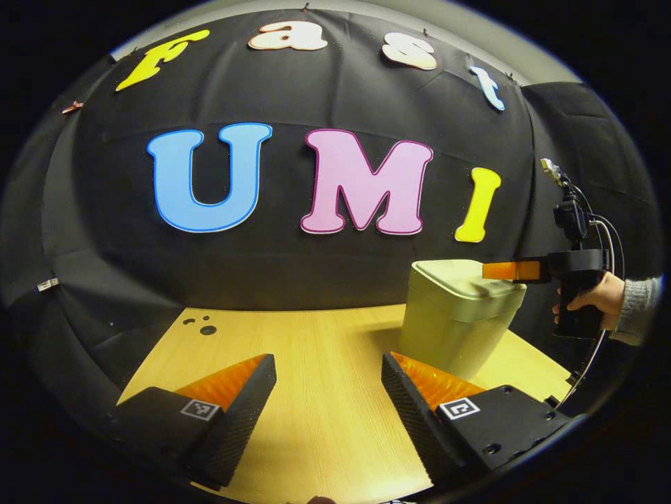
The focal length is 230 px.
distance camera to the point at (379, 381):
42.0 centimetres
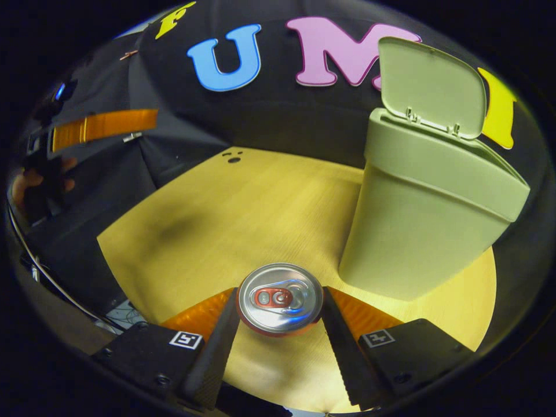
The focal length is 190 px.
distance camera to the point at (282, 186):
54.4 centimetres
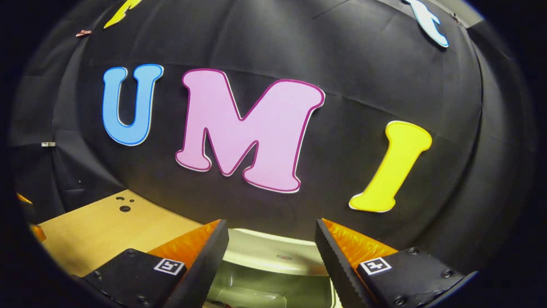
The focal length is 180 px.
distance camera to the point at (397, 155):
36.5 centimetres
